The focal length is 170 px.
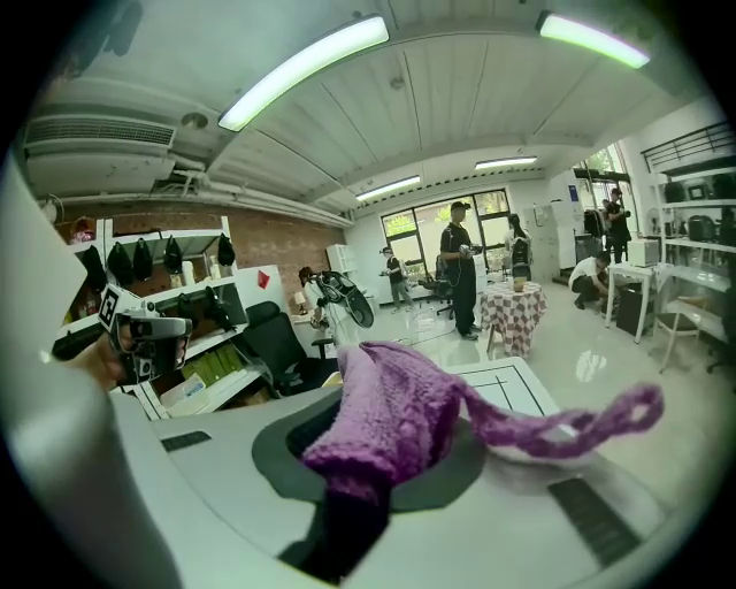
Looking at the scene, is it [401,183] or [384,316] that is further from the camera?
[384,316]

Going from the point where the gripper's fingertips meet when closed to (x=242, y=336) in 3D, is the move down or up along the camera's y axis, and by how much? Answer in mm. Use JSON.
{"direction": "down", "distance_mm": 272}

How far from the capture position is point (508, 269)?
3.528 m

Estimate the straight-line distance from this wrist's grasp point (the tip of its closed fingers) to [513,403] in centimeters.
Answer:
54.4

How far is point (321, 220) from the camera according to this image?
12.082 feet

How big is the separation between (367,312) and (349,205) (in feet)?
11.603

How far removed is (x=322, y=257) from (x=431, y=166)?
307.8cm

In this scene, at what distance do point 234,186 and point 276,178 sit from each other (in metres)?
0.897

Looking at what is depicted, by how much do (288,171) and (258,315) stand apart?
2.218 meters

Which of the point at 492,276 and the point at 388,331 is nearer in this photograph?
the point at 388,331

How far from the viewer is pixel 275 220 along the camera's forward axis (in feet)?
8.724

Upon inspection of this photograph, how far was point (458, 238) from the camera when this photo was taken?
6.393 feet

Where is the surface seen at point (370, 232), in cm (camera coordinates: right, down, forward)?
(-0.5, -189.6, 487.3)

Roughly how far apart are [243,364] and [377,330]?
241.0 centimetres

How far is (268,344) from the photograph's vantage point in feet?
4.592

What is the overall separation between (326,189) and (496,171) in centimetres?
420.7

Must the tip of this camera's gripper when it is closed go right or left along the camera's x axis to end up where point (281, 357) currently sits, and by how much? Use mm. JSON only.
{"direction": "left", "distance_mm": 826}

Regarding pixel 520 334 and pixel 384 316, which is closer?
pixel 520 334

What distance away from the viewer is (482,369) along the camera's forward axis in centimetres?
55.0

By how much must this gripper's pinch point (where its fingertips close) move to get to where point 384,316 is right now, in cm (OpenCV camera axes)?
(33.6, 40.4, 405.3)

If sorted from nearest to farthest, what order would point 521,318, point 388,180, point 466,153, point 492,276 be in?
point 521,318 → point 466,153 → point 388,180 → point 492,276

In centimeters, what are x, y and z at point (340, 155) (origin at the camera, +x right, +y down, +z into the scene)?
(-44.9, -212.7, 215.4)

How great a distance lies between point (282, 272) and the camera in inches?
107.02

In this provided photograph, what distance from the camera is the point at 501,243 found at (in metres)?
4.001

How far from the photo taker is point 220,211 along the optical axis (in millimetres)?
1727

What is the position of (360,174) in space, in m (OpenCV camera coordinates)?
(-0.184, -2.173, 2.670)

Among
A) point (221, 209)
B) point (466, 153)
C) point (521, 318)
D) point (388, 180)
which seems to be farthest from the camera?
point (388, 180)
